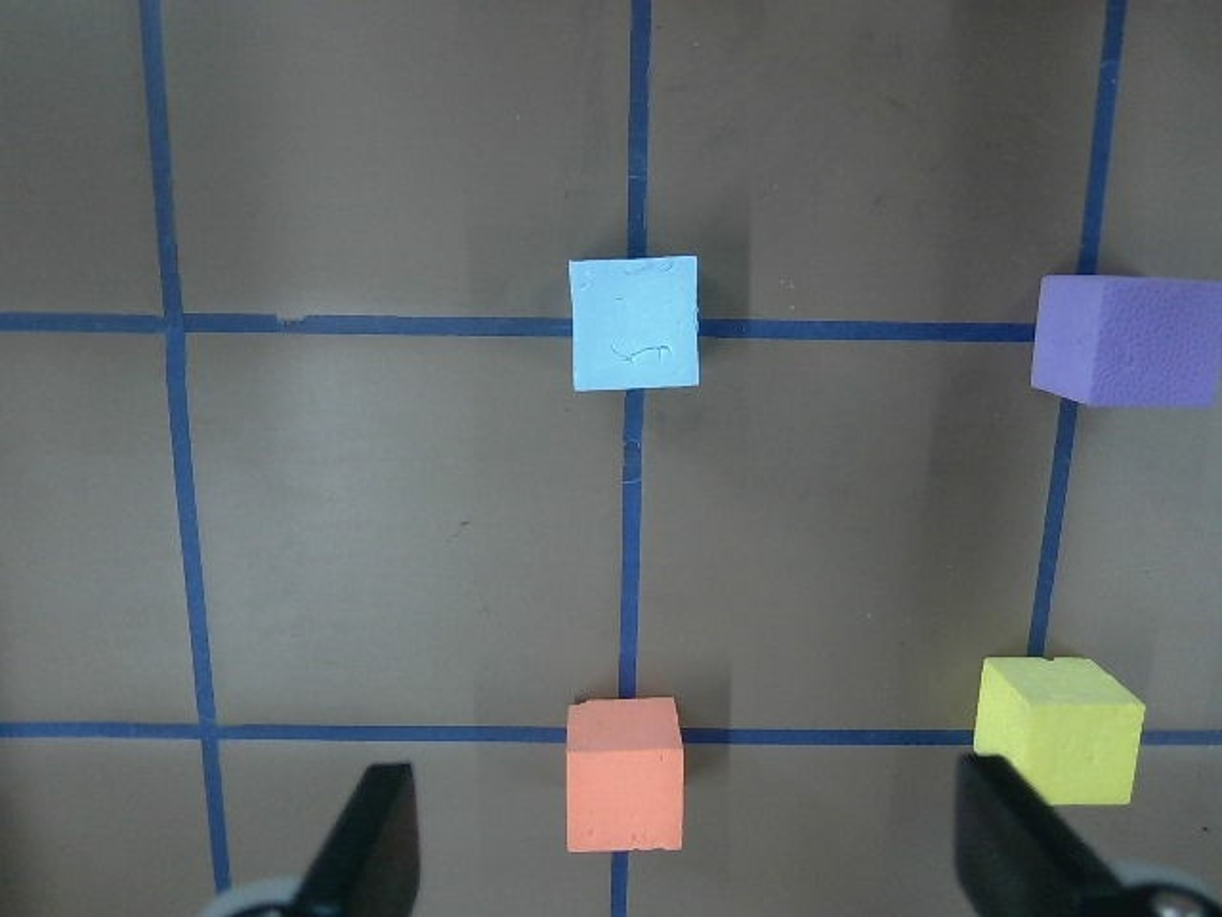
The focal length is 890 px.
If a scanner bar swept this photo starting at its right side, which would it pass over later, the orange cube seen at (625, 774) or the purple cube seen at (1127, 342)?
the orange cube
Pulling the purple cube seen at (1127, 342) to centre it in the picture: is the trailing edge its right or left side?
right
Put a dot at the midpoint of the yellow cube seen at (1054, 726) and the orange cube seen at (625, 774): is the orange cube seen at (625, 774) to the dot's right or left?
left
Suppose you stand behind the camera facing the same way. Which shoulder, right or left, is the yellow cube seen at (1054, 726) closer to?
right
